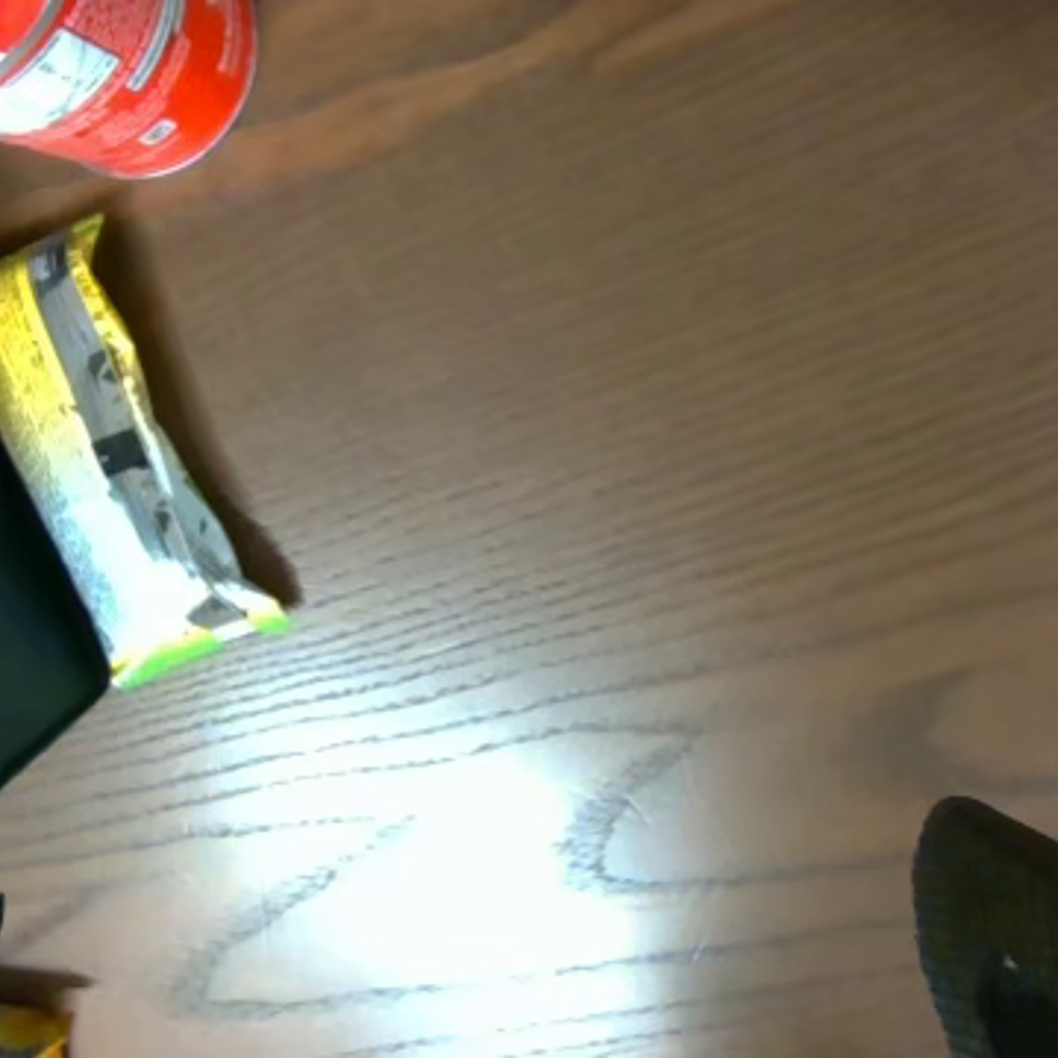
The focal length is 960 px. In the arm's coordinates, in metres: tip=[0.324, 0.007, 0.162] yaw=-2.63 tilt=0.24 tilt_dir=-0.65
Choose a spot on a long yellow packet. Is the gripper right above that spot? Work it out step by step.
Long yellow packet: at (30, 321)
Going straight down, the gripper lands at: (504, 521)
Offset right in the picture ≈ -0.122 m
Offset up in the picture ≈ 0.055 m
Picture right, in the arm's axes = (cos(yaw), sin(yaw)) = (cos(-2.63), sin(-2.63)) = (-0.872, -0.490)
Picture up, in the arm's axes = (-sin(yaw), cos(yaw)) = (0.490, -0.872)
Move = offset right × picture right + offset up × picture up = -0.122 × (-0.872, -0.490) + 0.055 × (0.490, -0.872) = (0.133, 0.012) m
New position = tip + move = (0.324, 0.007) + (0.133, 0.012) = (0.457, 0.019) m
Length of the move = √(0.133² + 0.012²) = 0.134 m
Lined up (within 0.02 m)? 0.134 ≥ 0.02, so no
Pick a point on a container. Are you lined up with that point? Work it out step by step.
Container: at (104, 83)
Going straight down, the gripper lands at: (504, 521)
Offset right in the picture ≈ -0.078 m
Offset up in the picture ≈ 0.101 m
Picture right, in the arm's axes = (cos(yaw), sin(yaw)) = (cos(-2.63), sin(-2.63)) = (-0.872, -0.490)
Picture up, in the arm's axes = (-sin(yaw), cos(yaw)) = (0.490, -0.872)
Move = offset right × picture right + offset up × picture up = -0.078 × (-0.872, -0.490) + 0.101 × (0.490, -0.872) = (0.118, -0.050) m
New position = tip + move = (0.324, 0.007) + (0.118, -0.050) = (0.442, -0.043) m
Length of the move = √(0.118² + (-0.050)²) = 0.128 m
Lined up (within 0.02 m)? 0.128 ≥ 0.02, so no
